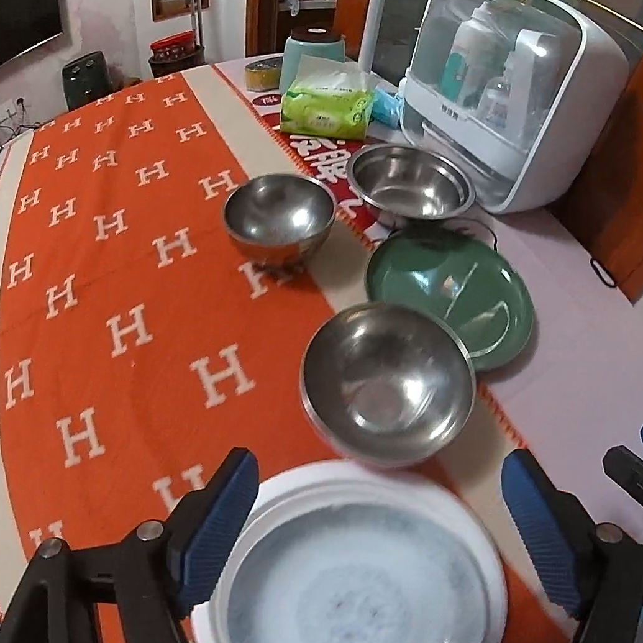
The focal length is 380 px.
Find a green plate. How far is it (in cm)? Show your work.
Pixel: (450, 300)
Edges: (382, 242), (530, 340)
Apparent span = sqrt((530 - 382)^2 + (340 - 242)^2) = 178 px
Actual span: about 18.1 cm
Depth = focal length * actual span / apparent span = 380 * 18.1 / 178 = 38.6 cm
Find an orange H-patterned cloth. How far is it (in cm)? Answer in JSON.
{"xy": [118, 282], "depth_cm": 33.1}
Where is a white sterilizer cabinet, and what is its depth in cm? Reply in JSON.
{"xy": [509, 95], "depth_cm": 34.0}
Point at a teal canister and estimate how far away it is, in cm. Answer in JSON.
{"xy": [315, 48], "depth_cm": 45.3}
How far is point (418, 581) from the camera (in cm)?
24.2
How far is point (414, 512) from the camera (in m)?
0.259
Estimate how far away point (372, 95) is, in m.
0.483
